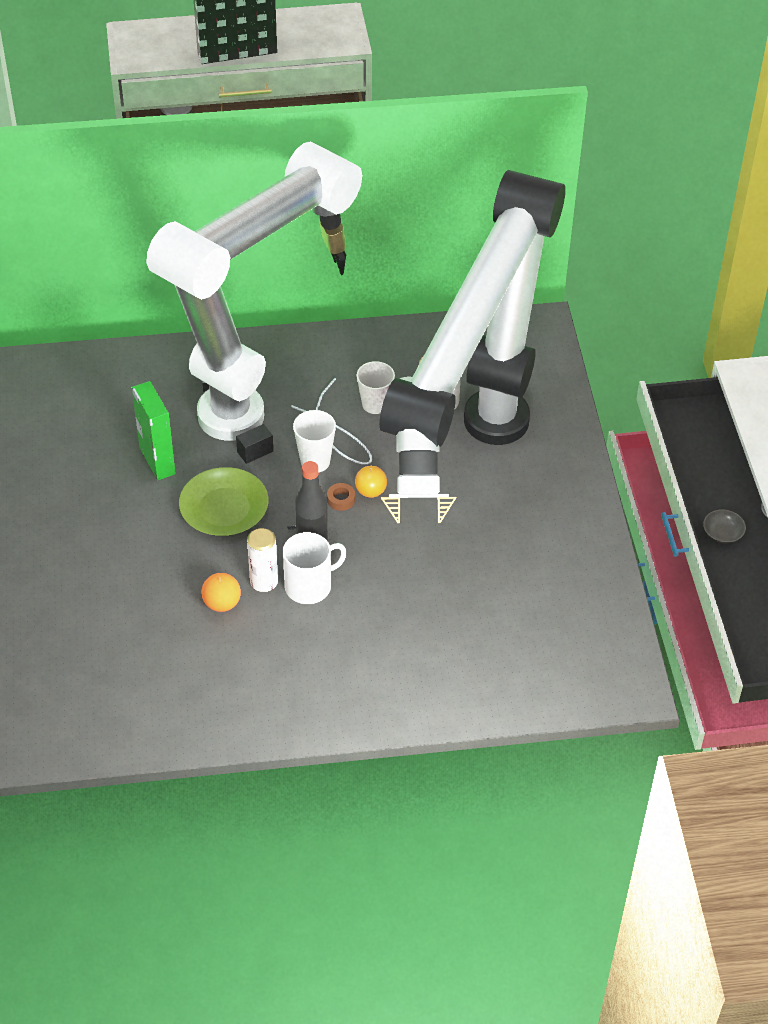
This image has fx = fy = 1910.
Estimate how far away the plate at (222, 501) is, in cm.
373.3
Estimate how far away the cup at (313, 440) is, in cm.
387.2
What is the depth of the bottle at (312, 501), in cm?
357.4
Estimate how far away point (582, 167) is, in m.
5.446
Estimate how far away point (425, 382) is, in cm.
343.1
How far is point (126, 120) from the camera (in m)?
3.711
